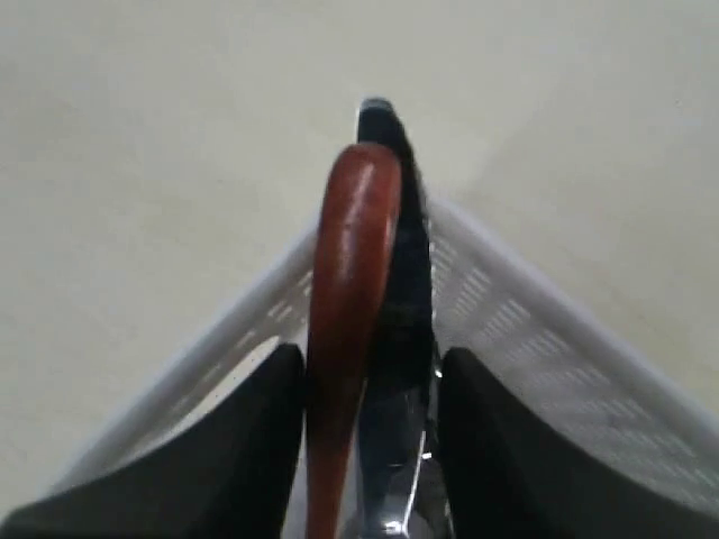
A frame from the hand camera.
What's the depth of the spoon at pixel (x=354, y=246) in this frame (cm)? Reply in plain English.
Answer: 9.9 cm or so.
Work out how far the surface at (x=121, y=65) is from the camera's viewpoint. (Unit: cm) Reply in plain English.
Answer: I'd say 22.4 cm.
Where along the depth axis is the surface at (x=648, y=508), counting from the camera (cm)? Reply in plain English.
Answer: It's roughly 6.2 cm from the lens.
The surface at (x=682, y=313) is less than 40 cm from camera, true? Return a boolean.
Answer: True
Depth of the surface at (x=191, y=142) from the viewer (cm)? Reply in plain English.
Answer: It's about 21.5 cm away.
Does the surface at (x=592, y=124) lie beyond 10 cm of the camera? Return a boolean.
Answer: True
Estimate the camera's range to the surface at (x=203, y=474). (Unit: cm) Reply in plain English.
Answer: Looks like 6.7 cm.
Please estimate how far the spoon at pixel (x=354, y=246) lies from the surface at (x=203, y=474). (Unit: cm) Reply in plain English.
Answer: ~4.6 cm
